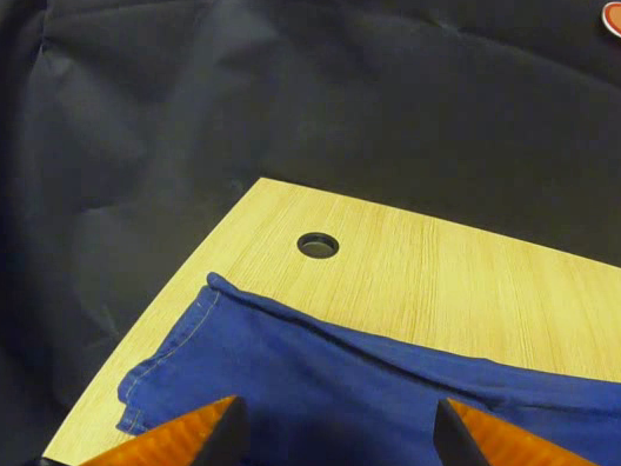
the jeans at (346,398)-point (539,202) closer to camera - the jeans at (346,398)
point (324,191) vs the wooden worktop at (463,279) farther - point (324,191)
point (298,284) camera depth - 37.3 cm
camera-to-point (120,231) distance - 56.8 cm
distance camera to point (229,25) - 41.1 cm
